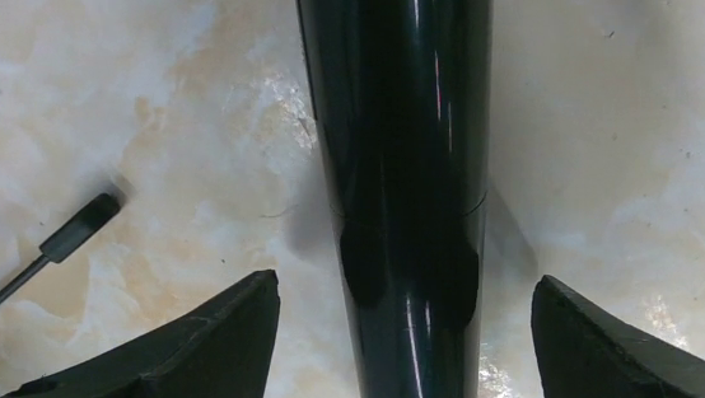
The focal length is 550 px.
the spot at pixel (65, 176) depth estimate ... 6.7 inches.
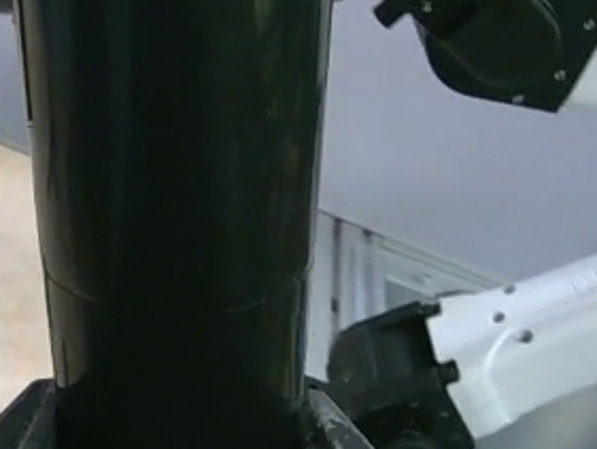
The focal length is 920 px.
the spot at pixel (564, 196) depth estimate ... 32.8 inches.
